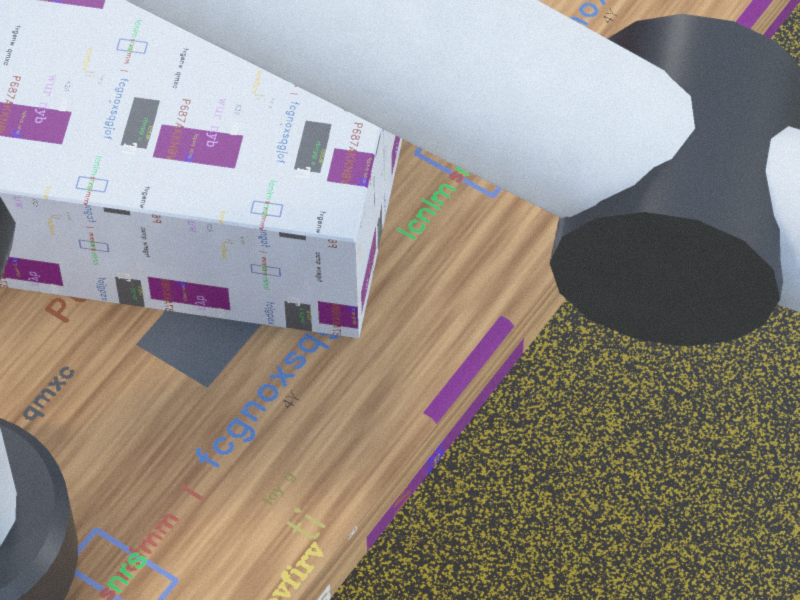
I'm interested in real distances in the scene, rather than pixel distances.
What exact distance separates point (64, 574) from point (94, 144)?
0.465 ft

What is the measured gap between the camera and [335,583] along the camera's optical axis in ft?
2.973

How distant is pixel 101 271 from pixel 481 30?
0.312 meters

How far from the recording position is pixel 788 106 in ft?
2.285

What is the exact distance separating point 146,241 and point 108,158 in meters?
0.030

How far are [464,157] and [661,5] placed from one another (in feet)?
1.201

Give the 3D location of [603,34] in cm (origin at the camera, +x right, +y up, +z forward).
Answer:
(7.4, 9.6, 100.2)

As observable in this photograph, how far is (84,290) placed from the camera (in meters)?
0.936

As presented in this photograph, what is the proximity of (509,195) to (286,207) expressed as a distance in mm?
105

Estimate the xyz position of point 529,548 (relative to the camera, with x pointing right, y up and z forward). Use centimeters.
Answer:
(8.1, -15.5, 172.7)

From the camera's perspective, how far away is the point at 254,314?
93.0 centimetres

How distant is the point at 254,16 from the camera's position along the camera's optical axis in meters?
0.614

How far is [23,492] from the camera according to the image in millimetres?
860

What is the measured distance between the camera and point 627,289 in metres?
0.693

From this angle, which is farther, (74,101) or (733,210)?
(74,101)

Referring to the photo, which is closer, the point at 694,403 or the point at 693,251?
the point at 693,251

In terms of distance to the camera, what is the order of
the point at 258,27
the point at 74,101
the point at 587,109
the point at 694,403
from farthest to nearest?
1. the point at 694,403
2. the point at 74,101
3. the point at 587,109
4. the point at 258,27

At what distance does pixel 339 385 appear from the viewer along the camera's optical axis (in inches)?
36.28

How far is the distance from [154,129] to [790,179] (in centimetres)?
28.9

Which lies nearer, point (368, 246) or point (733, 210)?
point (733, 210)

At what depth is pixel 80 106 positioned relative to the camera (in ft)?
2.995

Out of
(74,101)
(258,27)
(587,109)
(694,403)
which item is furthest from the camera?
(694,403)

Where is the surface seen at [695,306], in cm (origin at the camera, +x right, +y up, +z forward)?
(7.4, -0.2, 69.4)
